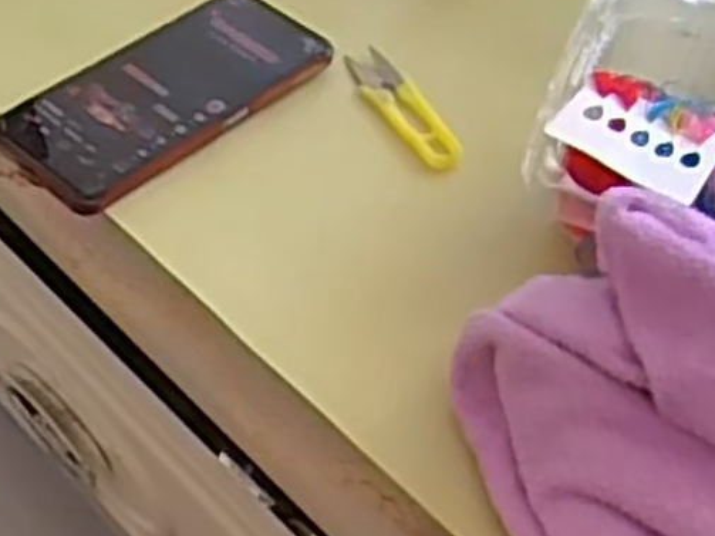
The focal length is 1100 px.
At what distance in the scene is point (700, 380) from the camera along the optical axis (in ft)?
1.175

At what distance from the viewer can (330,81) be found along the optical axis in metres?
0.556

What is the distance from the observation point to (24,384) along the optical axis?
72.8 cm

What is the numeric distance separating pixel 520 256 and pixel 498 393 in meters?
0.105

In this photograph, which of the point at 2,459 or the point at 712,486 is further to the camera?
the point at 2,459

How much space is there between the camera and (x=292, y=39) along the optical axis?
0.558m

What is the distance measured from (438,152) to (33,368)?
0.349 m

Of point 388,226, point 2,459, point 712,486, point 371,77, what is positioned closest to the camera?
point 712,486

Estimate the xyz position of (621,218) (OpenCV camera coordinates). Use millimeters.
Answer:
(90, -17, 384)

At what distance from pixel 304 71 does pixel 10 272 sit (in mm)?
289

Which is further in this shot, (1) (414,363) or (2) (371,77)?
(2) (371,77)

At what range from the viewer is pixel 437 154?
0.525 metres

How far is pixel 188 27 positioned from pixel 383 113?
11.1 cm

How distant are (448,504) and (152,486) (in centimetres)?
31.5

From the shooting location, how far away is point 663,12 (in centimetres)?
61.1

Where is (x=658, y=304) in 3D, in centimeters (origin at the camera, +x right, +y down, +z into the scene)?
(10.0, 1.2, 37.3)

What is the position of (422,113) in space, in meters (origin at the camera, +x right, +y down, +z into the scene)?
(0.032, -0.076, 0.540)

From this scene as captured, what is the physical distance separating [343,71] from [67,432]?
0.310m

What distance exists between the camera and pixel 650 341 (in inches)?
14.60

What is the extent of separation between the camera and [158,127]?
51.3 cm

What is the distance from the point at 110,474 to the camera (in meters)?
0.694

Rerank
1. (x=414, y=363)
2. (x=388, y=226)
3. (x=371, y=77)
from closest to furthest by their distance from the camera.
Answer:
(x=414, y=363)
(x=388, y=226)
(x=371, y=77)

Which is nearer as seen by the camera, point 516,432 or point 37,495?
point 516,432
